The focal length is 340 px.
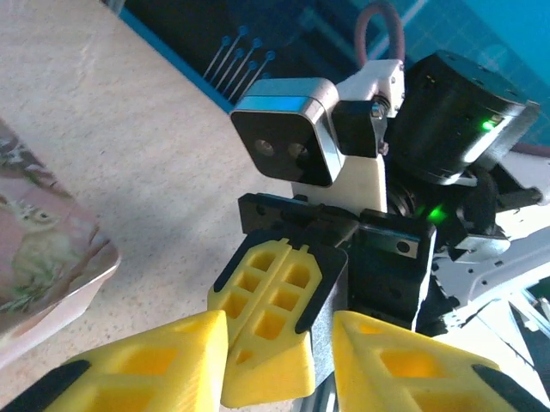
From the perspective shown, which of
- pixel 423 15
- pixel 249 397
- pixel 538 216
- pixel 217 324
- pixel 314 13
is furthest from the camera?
pixel 314 13

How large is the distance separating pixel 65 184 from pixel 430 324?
1.441ft

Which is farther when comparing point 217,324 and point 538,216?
point 538,216

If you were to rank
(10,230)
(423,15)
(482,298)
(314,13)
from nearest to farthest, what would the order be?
(10,230), (482,298), (423,15), (314,13)

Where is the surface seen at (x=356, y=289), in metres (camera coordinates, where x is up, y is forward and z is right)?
(-0.043, 0.169, 0.041)

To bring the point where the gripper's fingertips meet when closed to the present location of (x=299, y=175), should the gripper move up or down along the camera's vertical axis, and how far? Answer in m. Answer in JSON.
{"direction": "up", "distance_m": 0.048}

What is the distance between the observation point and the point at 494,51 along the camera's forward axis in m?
0.563

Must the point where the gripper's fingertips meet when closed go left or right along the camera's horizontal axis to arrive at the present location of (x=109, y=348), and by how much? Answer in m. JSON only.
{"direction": "left", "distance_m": 0.035}

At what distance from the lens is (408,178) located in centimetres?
21.3

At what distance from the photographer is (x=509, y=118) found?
0.560 ft

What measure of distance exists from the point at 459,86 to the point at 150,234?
0.333 m

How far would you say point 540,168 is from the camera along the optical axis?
0.265 m

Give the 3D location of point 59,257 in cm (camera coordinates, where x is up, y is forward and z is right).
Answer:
(-3.4, 22.0, -14.3)

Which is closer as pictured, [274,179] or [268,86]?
[268,86]

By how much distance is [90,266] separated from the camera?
0.229 m

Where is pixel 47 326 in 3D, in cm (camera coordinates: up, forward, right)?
(-8.4, 22.8, -15.7)

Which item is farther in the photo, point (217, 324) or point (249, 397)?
point (249, 397)

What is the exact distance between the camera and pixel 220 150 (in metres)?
0.584

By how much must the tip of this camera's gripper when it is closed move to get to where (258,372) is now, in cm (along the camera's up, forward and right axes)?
(-2.6, 2.7, -0.7)

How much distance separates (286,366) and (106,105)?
0.477 m

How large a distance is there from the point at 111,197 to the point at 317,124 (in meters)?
0.329

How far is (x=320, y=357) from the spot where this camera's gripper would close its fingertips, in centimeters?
5.1

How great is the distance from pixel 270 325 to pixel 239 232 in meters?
0.352

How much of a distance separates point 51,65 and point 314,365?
1.731 ft

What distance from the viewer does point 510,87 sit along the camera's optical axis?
0.596 feet

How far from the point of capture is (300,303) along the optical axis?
0.131m

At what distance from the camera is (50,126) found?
392 millimetres
